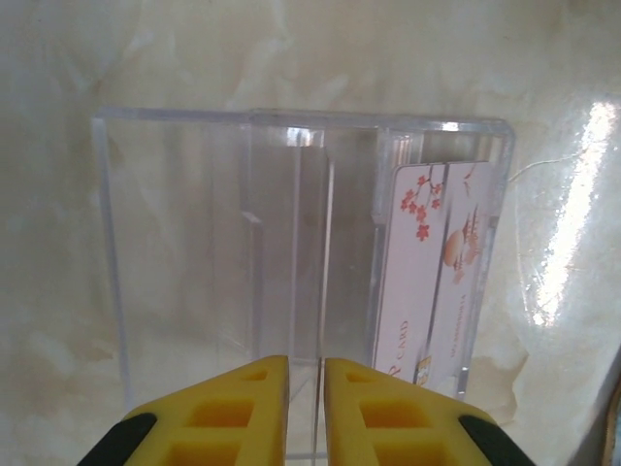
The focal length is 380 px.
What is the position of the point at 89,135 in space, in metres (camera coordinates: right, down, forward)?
(-0.086, -0.040, 0.151)

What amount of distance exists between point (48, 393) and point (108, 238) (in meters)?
0.095

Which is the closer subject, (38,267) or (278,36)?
(278,36)

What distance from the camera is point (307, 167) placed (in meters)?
0.145

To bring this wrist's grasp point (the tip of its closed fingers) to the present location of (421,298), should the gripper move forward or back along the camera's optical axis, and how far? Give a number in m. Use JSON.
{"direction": "forward", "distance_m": 0.029}

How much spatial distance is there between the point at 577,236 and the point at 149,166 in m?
0.169

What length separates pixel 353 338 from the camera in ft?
0.538

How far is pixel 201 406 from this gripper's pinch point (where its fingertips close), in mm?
31

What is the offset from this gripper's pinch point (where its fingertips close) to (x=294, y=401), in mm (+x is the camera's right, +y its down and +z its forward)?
(-5, 43, 85)

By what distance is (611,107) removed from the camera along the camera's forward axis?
13.1 cm

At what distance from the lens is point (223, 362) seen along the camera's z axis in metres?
0.176

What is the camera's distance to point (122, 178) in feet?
0.508

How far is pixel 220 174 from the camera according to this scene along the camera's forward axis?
15.0 cm

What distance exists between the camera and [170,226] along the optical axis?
15.9cm

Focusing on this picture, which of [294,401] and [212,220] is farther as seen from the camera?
[294,401]

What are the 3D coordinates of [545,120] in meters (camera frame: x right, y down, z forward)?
(0.086, -0.041, 0.134)

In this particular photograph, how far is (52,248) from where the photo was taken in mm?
167

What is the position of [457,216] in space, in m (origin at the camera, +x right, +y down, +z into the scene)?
(0.050, -0.007, 0.125)

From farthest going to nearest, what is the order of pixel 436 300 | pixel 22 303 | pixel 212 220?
pixel 22 303 > pixel 212 220 > pixel 436 300

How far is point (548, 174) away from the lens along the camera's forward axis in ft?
0.458

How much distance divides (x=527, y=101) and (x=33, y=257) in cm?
21.1

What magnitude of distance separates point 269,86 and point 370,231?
0.217ft

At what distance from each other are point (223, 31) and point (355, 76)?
5.0 centimetres

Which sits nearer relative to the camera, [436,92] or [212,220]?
[436,92]

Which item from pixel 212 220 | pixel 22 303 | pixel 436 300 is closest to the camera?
pixel 436 300

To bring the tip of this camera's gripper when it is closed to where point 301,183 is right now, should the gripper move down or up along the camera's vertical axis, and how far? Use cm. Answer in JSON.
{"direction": "up", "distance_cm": 5.5}
